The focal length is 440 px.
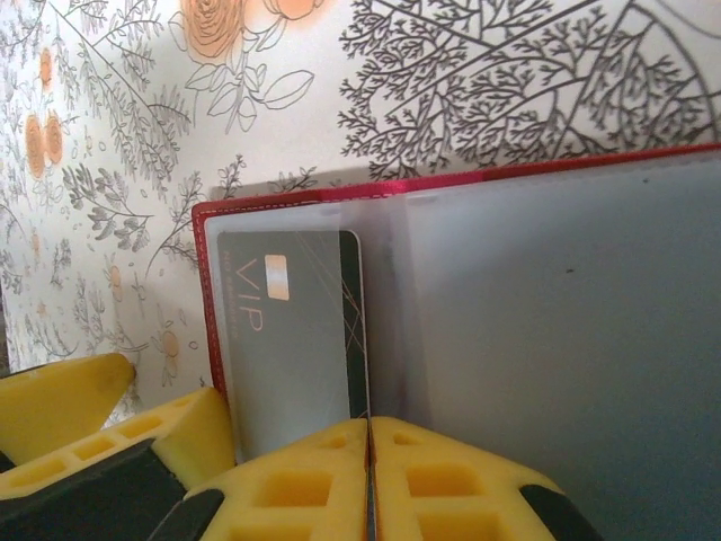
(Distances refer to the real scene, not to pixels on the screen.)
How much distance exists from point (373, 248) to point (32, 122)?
28.8 centimetres

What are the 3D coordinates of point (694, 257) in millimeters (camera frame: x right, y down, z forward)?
(49, -2, 65)

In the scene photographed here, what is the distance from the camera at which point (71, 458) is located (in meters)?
0.10

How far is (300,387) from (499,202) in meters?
0.07

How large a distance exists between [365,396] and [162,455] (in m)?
0.05

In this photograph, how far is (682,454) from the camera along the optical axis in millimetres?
69

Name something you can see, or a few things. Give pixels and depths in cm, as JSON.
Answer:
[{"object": "floral desk", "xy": [101, 169], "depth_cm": 20.9}]

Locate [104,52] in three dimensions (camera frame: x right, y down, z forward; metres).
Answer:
(-0.114, -0.096, 0.192)

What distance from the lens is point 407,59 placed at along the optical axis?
92 millimetres

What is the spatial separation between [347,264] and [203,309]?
3.16 inches

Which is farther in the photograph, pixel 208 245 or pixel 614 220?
pixel 208 245

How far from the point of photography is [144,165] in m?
0.18

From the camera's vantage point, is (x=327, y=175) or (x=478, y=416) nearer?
(x=478, y=416)

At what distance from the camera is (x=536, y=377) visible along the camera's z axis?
0.08 meters

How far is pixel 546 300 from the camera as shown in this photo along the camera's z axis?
0.259ft

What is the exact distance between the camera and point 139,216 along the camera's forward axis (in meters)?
0.19

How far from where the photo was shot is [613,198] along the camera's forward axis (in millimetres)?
71

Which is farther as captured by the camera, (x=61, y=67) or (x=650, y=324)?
(x=61, y=67)
